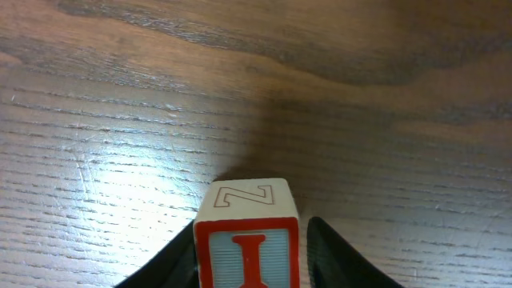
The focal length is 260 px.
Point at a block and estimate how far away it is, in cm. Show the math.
Location: (246, 223)
Edge pixels: (194, 233), (298, 233)
Apparent size = 298 − 194 = 104 px
Physical size ≈ 2.9 cm
Distance = focal length × physical size ÷ apparent size = 260 × 2.9 ÷ 104 = 7.2 cm
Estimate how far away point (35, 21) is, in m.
0.089
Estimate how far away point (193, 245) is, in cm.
7.7
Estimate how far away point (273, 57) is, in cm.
9.2
